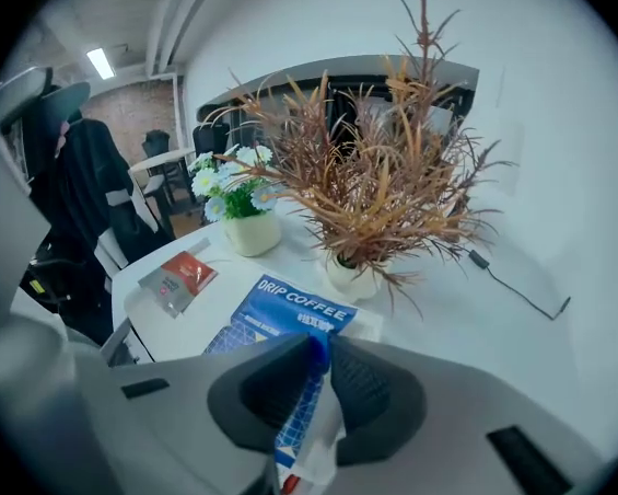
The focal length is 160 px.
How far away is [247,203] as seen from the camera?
0.816ft

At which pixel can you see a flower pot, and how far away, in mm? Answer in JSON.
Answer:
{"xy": [247, 213], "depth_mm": 259}

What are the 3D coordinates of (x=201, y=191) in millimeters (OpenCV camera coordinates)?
(-139, -73, 189)

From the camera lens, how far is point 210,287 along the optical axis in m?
0.161

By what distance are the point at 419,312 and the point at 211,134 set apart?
6.318ft

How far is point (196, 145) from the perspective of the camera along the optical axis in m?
1.269

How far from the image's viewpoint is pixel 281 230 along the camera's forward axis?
0.371 m

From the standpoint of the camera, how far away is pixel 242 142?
2.004 meters

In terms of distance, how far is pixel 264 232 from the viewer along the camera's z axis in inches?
11.38

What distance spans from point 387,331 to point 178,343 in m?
0.239

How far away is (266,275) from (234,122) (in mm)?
2564

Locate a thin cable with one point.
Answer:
(521, 291)

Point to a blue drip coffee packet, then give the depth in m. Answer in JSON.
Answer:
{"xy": [287, 311], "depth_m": 0.137}

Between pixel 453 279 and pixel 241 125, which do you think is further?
pixel 241 125

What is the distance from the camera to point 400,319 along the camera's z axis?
8.14 inches

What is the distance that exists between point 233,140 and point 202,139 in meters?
0.936

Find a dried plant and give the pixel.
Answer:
(373, 197)

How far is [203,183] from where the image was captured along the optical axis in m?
0.190

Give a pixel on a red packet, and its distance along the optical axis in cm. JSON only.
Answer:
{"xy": [182, 280], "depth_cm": 15.7}

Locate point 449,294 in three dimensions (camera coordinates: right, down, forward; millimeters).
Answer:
(257, 85, 236)

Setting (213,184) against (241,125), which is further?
(241,125)

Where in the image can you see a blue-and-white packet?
(302,427)

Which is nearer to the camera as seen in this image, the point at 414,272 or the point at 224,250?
the point at 224,250
